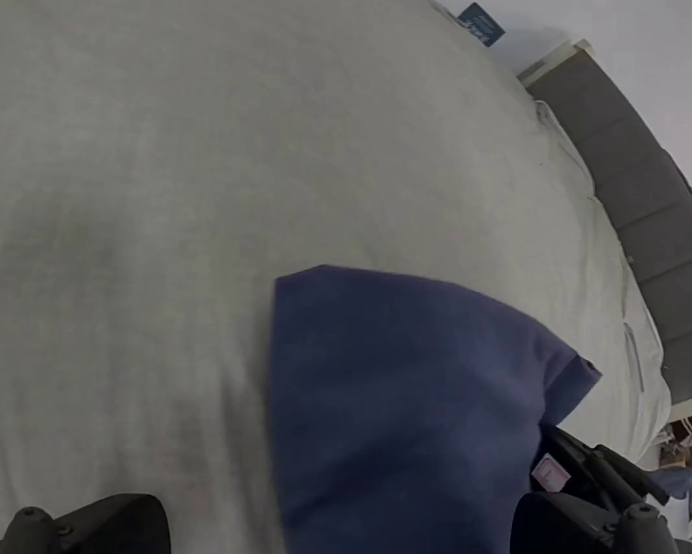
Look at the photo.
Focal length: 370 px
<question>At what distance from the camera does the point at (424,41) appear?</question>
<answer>Around 48.3 centimetres</answer>
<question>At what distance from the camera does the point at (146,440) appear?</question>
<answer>Around 8.6 centimetres</answer>
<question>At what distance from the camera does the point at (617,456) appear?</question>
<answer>Around 16.1 centimetres</answer>
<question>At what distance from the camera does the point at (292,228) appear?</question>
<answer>Around 15.6 centimetres</answer>
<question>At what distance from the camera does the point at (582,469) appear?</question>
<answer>Around 15.5 centimetres</answer>
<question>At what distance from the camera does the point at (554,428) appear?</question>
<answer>Around 18.6 centimetres</answer>
